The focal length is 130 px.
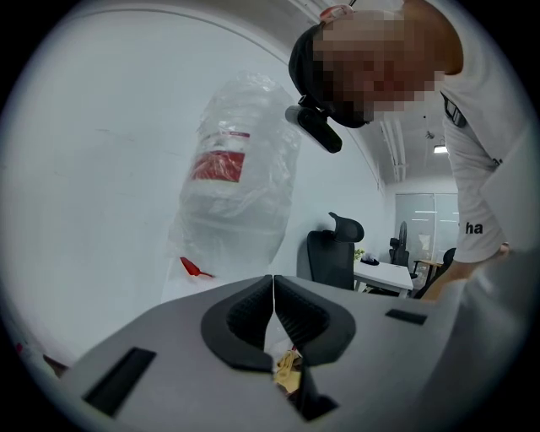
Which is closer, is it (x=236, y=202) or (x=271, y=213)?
(x=236, y=202)

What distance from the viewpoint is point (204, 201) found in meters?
0.19

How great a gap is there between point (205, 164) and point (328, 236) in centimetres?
72.7

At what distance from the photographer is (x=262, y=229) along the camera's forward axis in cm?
21.9

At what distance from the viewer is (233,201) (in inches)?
7.66

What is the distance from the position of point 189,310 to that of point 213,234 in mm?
148

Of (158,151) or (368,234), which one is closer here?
(158,151)

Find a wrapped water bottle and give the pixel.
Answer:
(236, 178)

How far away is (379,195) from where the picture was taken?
2.21m

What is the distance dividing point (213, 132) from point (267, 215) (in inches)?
7.26

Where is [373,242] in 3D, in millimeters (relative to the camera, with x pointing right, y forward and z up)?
(1883, 1945, -528)

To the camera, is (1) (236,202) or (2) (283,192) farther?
(2) (283,192)

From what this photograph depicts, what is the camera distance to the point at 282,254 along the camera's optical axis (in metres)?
0.59

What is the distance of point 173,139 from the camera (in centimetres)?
30.3

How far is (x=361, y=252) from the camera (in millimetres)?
1228

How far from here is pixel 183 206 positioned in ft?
0.65

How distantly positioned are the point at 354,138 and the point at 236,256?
1820 millimetres

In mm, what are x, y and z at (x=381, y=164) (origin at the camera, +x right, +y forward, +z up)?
(2913, 2595, 1316)
